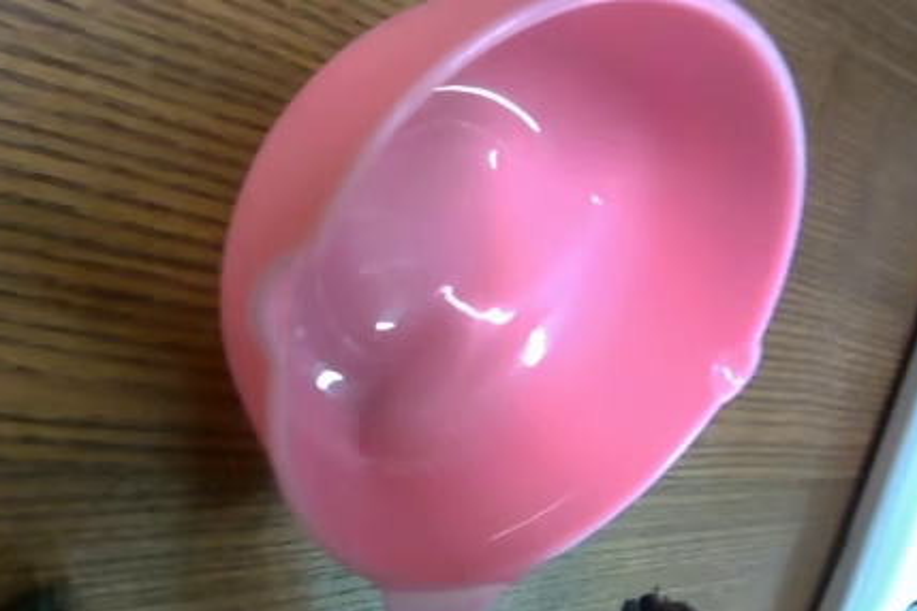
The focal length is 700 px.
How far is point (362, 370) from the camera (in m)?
0.102
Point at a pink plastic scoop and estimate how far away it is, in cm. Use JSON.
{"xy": [518, 210], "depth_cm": 10.1}
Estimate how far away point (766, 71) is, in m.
0.074
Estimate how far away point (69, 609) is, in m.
0.098
